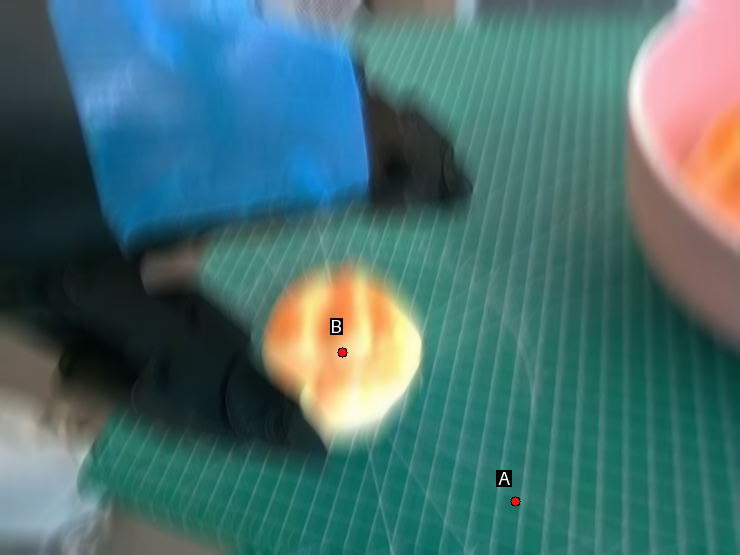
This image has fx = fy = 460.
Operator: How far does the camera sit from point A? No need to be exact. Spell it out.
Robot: One hundred eighty-nine millimetres
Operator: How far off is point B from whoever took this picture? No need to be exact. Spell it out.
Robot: One hundred ninety-four millimetres
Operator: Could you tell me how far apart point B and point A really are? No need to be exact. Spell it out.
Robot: Ninety-six millimetres
